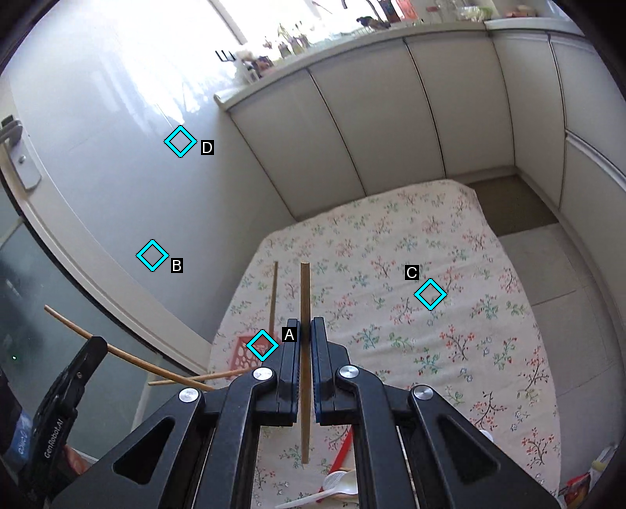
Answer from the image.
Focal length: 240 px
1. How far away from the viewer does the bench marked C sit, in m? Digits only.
0.365
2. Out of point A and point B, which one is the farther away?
point B
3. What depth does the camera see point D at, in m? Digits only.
0.633
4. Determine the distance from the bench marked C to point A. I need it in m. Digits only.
0.289
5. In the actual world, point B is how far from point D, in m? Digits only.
0.398
